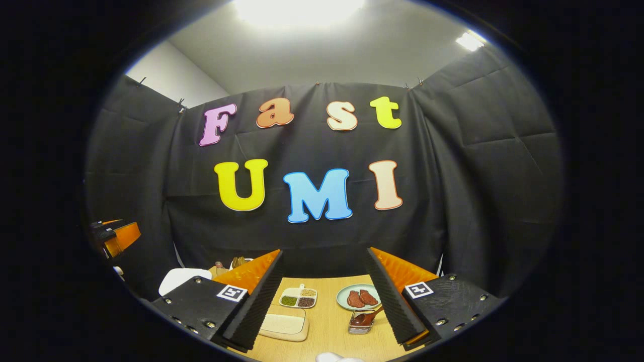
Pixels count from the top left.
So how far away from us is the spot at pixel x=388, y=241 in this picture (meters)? It's roughly 0.804 m from the lens.
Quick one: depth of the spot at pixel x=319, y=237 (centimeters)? Maybe 81.5 cm.
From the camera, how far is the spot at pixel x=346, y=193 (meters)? 0.851 m from the camera.
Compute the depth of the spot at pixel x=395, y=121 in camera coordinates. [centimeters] It's 93.2 cm away.
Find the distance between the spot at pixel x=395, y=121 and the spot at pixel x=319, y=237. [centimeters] Approximately 95.0 cm.
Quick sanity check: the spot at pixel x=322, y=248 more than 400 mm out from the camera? Yep.
